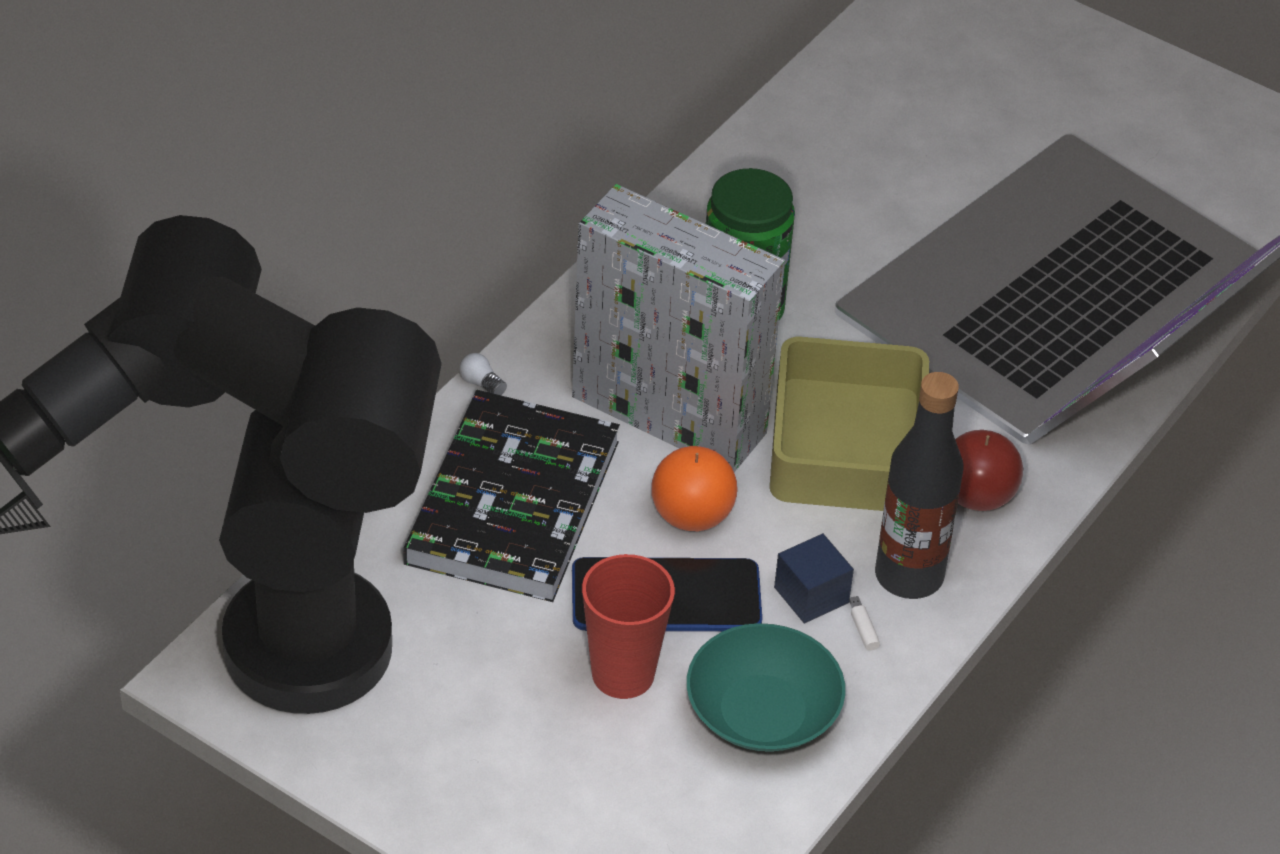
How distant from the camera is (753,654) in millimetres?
2601

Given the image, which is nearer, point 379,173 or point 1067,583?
point 1067,583

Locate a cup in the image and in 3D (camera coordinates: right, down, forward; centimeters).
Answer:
(626, 622), at (-1.1, 15.5, 249.6)

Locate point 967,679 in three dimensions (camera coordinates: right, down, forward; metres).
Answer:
(0.371, 0.286, 3.558)

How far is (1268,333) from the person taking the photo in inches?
155.89

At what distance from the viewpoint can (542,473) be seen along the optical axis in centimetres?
271.7

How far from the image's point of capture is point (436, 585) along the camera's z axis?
2656mm

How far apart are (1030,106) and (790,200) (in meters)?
0.423

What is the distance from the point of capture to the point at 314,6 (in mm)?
4319

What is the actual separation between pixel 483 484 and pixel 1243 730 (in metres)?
1.189

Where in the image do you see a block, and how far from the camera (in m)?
(813, 578), 2.618 m

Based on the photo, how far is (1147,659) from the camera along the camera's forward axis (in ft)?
11.774

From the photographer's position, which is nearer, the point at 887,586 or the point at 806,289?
the point at 887,586

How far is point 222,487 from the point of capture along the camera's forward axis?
3709mm

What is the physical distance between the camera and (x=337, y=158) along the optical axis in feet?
13.483

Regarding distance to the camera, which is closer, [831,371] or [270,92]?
[831,371]

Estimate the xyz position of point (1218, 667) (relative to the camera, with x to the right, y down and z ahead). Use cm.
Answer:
(66.0, 27.4, 358.5)

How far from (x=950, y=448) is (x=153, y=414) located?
148.7 centimetres

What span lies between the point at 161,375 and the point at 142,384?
0.017 m
